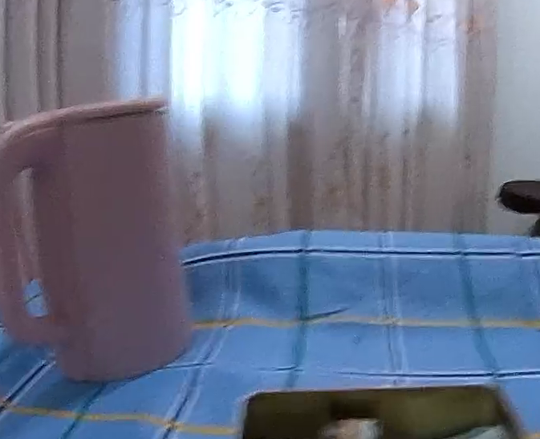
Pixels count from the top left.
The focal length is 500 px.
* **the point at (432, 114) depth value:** 6.8 ft
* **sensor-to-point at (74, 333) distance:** 1.2 ft
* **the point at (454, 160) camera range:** 7.1 ft
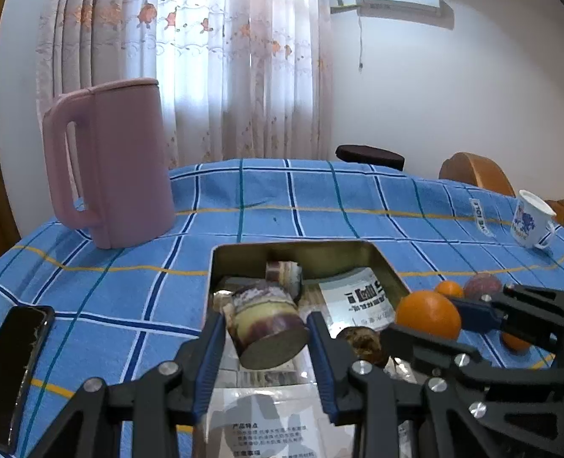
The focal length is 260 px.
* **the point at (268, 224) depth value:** 1.2 ft
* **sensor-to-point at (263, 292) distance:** 0.4 ft
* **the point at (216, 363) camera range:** 0.3 ft
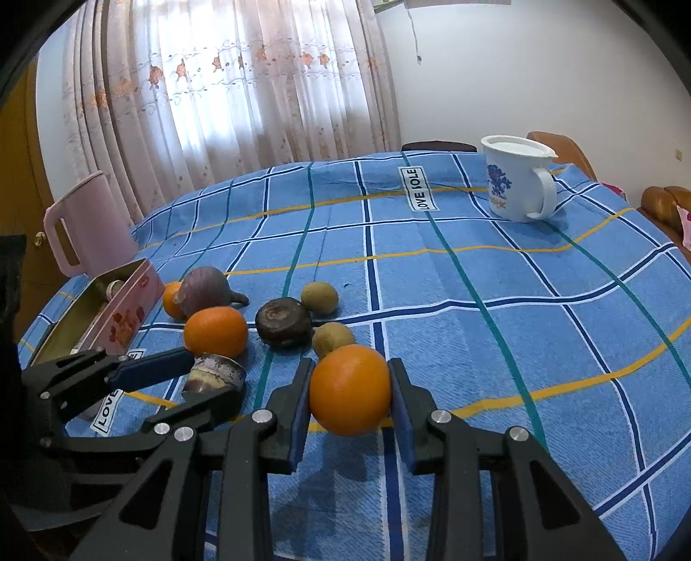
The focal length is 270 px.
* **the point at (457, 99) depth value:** 5.5 ft
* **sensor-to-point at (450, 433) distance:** 0.2 ft
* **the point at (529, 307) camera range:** 0.5 ft
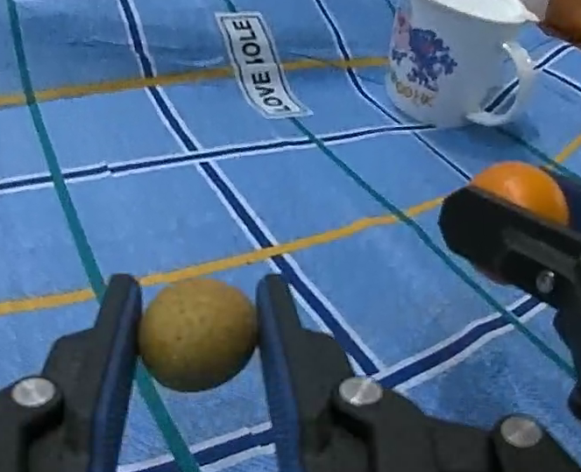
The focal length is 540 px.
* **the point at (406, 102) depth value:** 1.2 ft
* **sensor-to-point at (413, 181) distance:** 1.0 ft
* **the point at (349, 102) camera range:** 1.2 ft
